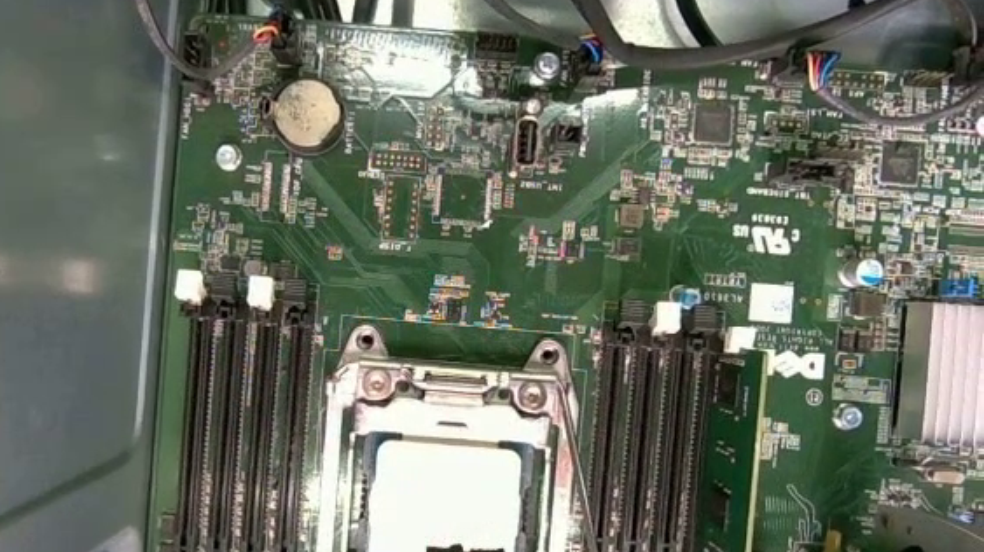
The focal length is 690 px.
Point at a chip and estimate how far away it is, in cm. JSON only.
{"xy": [900, 163], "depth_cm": 20.8}
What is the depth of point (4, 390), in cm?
13.9
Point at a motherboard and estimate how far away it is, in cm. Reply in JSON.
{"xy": [512, 294], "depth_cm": 21.1}
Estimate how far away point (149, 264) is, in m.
0.205
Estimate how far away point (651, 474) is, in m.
0.208
